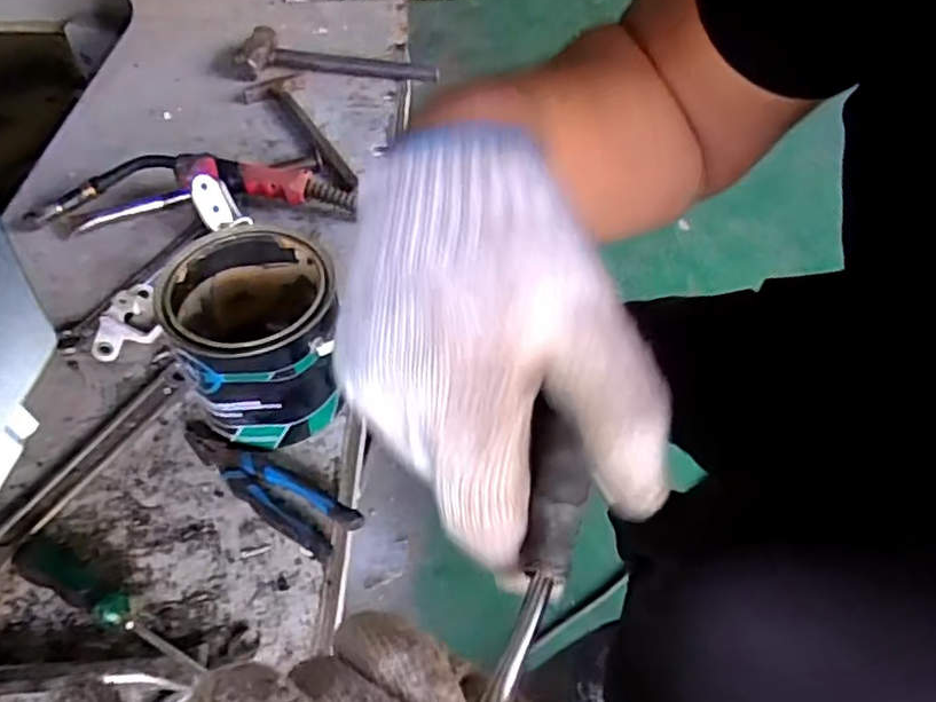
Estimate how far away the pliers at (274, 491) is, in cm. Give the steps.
Edges: (185, 434), (332, 546)
True size across the line of sight ≈ 17.3 cm
Size in pixels = sqrt((332 - 185)^2 + (546 - 434)^2) = 185 px
Focal length ≈ 710 px
Distance = focal length * true size / size in pixels = 710 * 17.3 / 185 = 66.4 cm
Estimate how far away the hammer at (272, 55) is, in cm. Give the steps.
Edges: (234, 66), (437, 70)
True size across the line of sight ≈ 32.6 cm
Size in pixels = sqrt((437 - 234)^2 + (70 - 66)^2) = 203 px
Distance = focal length * true size / size in pixels = 710 * 32.6 / 203 = 114.0 cm
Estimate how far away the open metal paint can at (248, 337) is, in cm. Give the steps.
Edges: (246, 225), (246, 445)
True size across the line of sight ≈ 21.3 cm
Size in pixels = 445 - 225 = 220 px
Distance = focal length * true size / size in pixels = 710 * 21.3 / 220 = 68.7 cm
